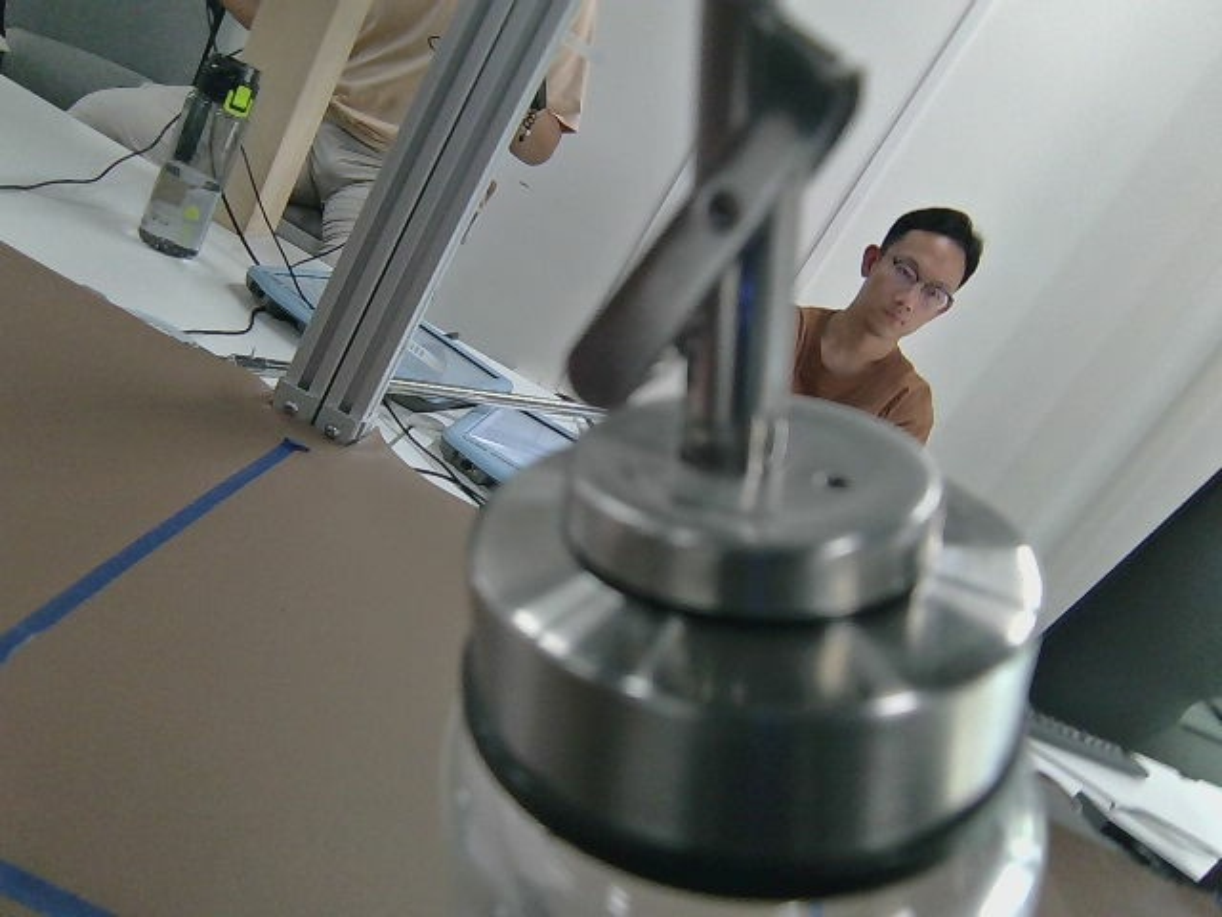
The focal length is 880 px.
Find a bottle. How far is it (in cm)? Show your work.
Pixel: (214, 119)
Endpoints: (164, 253), (236, 61)
Size in pixels = sqrt((236 - 164)**2 + (253 - 61)**2) = 205 px
Actual size ~ 23.7 cm
Depth = focal length * actual size / size in pixels = 880 * 23.7 / 205 = 101.7 cm
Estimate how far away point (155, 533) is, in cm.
45.4
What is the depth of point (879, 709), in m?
0.141
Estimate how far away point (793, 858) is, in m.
0.143
